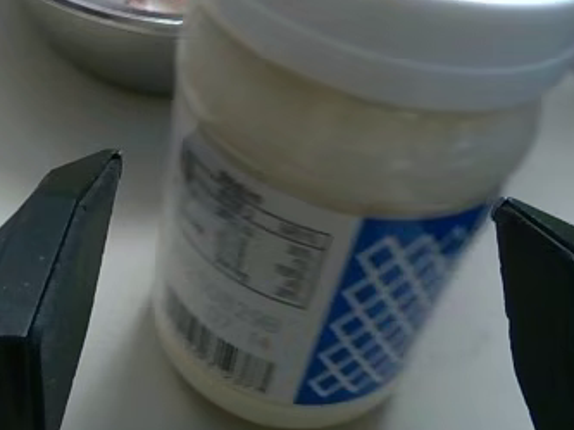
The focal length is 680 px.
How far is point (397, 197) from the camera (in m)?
0.10
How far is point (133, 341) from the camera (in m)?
0.15
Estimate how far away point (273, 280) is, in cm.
11.1
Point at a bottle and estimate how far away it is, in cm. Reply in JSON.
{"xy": [352, 125], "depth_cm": 9.1}
